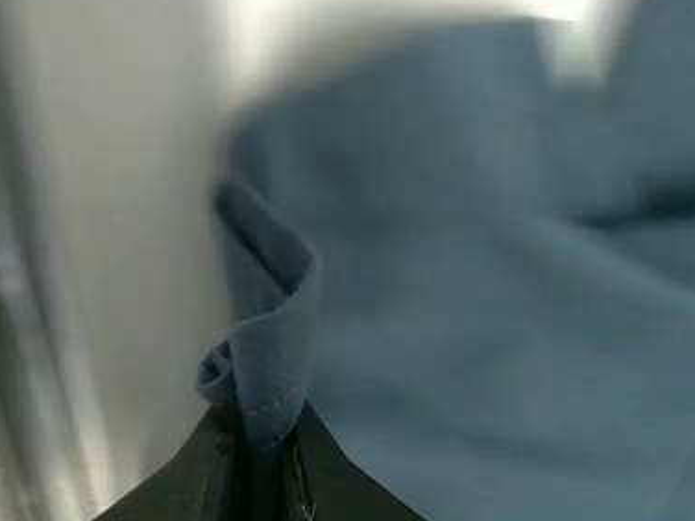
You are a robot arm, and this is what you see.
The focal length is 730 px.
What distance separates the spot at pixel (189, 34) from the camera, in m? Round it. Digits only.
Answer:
0.14
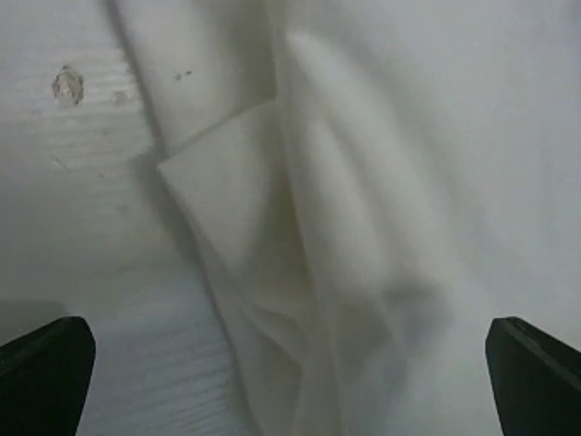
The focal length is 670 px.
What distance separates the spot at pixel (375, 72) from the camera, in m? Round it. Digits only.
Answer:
0.14
